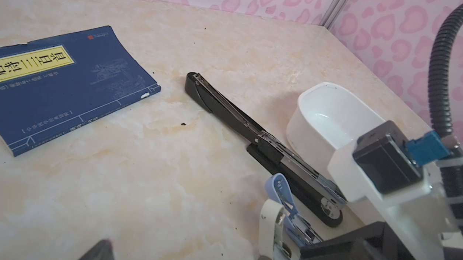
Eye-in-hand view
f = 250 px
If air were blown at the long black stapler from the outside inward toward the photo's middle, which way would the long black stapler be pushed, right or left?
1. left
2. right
1
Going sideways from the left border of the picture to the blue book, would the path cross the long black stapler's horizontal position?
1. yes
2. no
2
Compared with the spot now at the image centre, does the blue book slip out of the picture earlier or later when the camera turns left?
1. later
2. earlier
1
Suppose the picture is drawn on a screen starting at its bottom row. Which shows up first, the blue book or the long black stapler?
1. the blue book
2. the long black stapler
2
